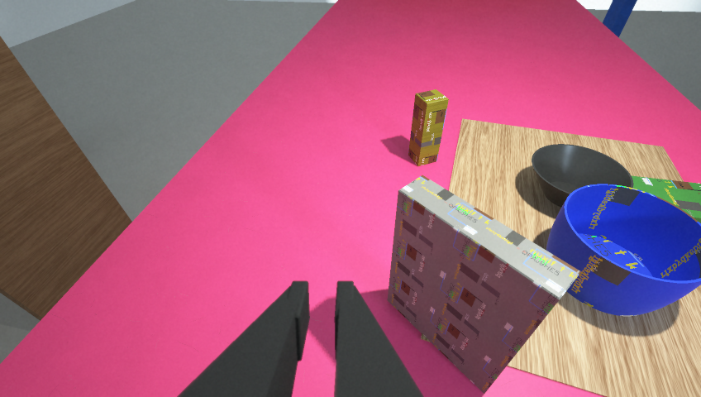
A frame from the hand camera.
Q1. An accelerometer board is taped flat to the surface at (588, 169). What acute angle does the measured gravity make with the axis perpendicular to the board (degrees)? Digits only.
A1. 56

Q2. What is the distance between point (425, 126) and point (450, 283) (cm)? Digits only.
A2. 29

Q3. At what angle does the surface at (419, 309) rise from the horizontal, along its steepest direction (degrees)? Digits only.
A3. 90

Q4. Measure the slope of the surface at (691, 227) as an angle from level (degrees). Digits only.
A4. 90

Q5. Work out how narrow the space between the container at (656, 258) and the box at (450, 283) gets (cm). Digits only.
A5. 12

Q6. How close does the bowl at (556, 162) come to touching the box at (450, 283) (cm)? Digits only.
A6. 22

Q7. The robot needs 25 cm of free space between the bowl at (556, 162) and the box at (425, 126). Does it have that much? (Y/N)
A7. N.

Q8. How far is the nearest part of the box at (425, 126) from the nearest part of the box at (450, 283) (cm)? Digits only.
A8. 22

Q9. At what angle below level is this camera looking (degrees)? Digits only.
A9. 43

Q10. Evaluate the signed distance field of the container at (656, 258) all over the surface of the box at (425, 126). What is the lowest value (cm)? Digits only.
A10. 20

